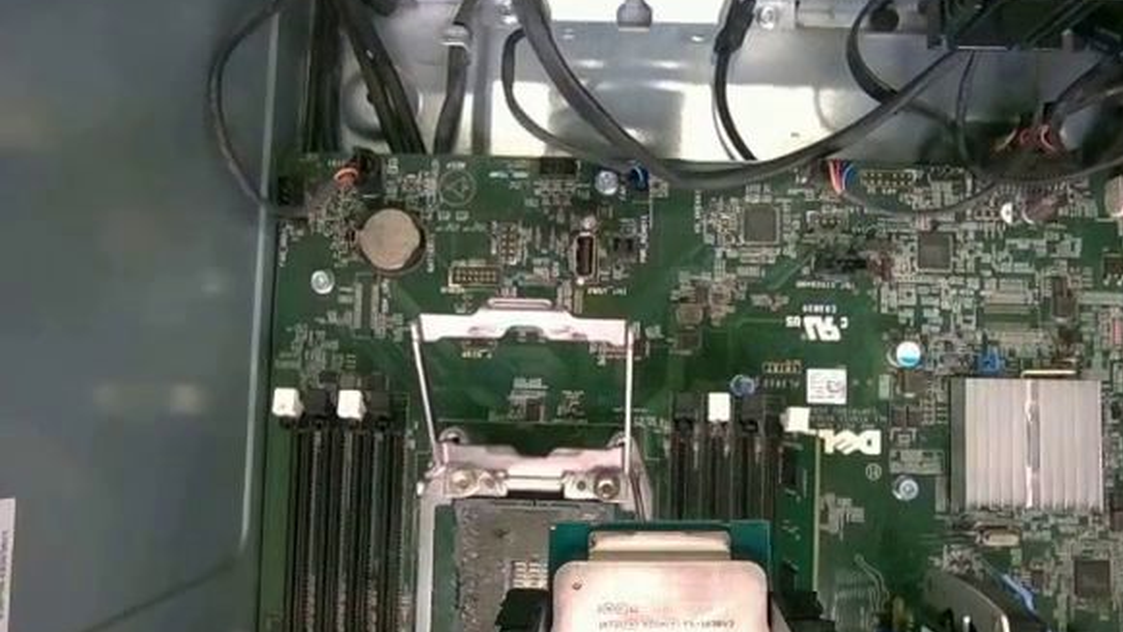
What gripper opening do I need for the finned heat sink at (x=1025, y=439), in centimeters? It measures about 4.6 centimeters.
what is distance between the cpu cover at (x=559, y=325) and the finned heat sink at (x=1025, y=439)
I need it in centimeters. Roughly 15.1 centimeters.
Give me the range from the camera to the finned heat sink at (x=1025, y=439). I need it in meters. Depth: 0.239 meters.
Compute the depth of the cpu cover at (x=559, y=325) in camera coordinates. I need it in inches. Close to 9.8 inches.
